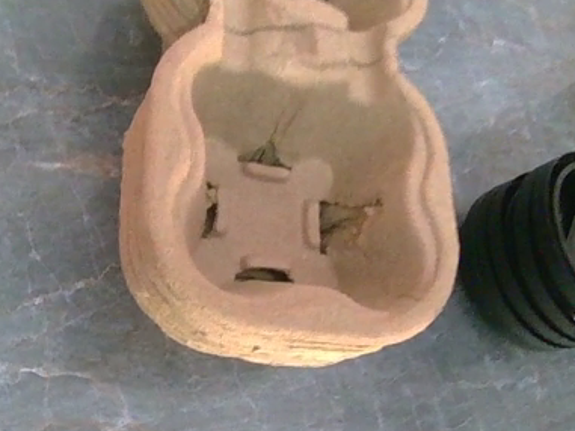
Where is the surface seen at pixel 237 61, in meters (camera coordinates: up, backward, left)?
(0.052, -0.203, 0.017)

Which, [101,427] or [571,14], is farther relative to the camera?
[571,14]

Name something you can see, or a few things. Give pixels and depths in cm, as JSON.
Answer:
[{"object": "carrier", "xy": [281, 198], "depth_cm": 22.9}]

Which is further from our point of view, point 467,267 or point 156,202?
point 467,267

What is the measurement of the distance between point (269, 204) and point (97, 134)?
7.9 cm

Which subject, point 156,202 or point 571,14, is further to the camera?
point 571,14

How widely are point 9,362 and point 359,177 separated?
142 mm

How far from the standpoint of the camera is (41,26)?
0.816ft

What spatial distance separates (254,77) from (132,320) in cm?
10.0

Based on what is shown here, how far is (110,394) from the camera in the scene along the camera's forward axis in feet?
0.683

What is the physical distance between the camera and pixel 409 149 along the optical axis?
0.698ft

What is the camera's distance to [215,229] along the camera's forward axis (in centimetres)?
21.0

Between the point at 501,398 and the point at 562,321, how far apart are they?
5.9cm

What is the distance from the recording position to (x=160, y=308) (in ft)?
0.574

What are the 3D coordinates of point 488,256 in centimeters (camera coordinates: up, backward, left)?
(-2.0, -28.6, -9.5)

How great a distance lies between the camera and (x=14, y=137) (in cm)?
22.5

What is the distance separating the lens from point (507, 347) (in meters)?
0.316

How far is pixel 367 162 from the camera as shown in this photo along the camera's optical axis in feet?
0.746
